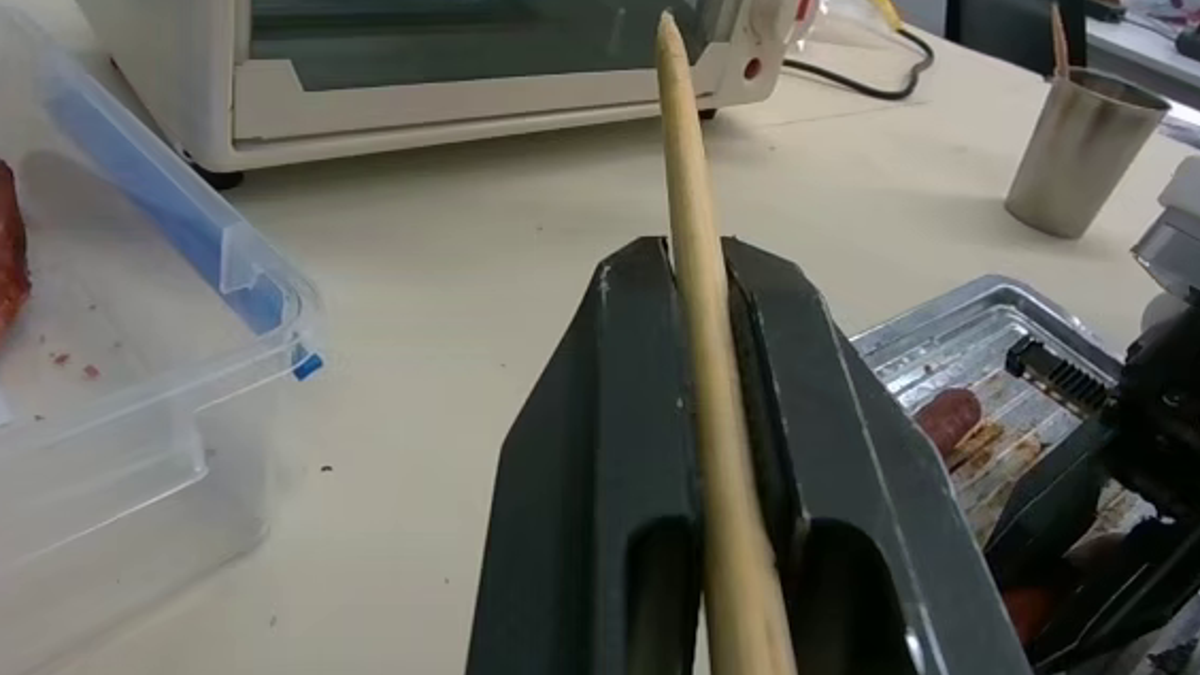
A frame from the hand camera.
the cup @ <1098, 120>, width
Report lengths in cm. Looks like 5.5 cm.
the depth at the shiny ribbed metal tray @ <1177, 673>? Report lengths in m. The camera is 0.216 m from the shiny ribbed metal tray @ <1177, 673>.
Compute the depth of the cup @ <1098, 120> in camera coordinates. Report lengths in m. It's 0.476 m away.
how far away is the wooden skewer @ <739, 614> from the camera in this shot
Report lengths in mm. About 59 mm from the camera.
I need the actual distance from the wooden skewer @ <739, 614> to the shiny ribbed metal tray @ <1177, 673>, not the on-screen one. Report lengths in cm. About 22.8 cm.
